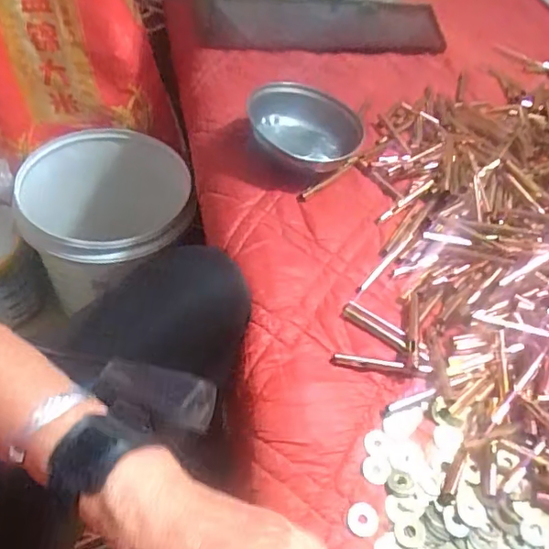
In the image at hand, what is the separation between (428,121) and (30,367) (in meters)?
0.609

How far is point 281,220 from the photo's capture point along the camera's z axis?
576 millimetres

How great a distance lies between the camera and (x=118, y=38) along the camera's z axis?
0.893m

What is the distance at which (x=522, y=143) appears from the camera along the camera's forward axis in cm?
70.4

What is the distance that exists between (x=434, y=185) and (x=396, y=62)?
33.9 cm

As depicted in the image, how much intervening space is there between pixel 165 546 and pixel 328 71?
79.9 cm

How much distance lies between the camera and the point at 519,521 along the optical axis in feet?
1.303

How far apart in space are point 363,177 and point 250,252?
0.630 ft

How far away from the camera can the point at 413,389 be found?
0.463m

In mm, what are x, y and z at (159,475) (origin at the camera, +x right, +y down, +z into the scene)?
(-63, 109, 284)

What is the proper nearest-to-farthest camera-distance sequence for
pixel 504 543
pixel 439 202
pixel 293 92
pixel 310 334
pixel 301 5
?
pixel 504 543, pixel 310 334, pixel 439 202, pixel 293 92, pixel 301 5

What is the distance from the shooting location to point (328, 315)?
1.657 feet

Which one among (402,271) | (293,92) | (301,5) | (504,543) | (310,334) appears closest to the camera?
(504,543)

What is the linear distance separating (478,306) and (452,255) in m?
0.064

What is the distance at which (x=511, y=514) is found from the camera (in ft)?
1.313

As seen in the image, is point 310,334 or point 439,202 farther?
point 439,202

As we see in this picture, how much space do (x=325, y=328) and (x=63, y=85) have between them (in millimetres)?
686

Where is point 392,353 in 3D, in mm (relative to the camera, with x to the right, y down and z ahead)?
(110, 73, 480)

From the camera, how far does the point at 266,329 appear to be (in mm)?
481

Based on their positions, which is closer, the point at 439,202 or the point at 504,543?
the point at 504,543

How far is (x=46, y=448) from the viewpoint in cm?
28.4

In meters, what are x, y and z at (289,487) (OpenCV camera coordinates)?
(0.012, 0.165, 0.402)

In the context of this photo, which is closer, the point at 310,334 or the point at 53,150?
the point at 310,334
